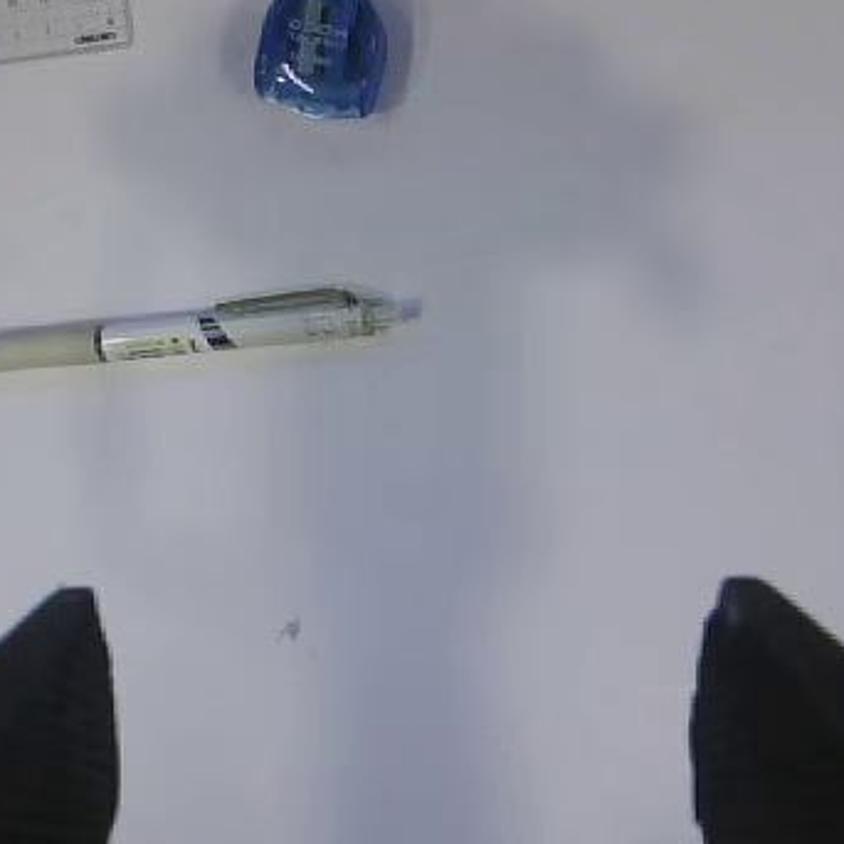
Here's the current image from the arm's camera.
Along the tool's pointing axis, how far past the tip is the pen at <322, 312>? Give it in inches. Tell me briefly. Estimated 9.3 inches.
Looking at the image, how far left or right of the fingertips is the blue sharpener at <322, 38>? Give it in inches. Tell me briefly. From here, 0.6 inches left.
you're the gripper. is the ruler at <65, 8> less than 5 inches from your fingertips? True or false? False
find the forward offset of the blue sharpener at <322, 38> from the fingertips along the tool axis
Give it in inches. Tell me briefly. Roughly 10.3 inches ahead of the tips.
can u tell if the pen at <322, 312> is left or right of gripper
Tell me briefly. Left, judging by the image.
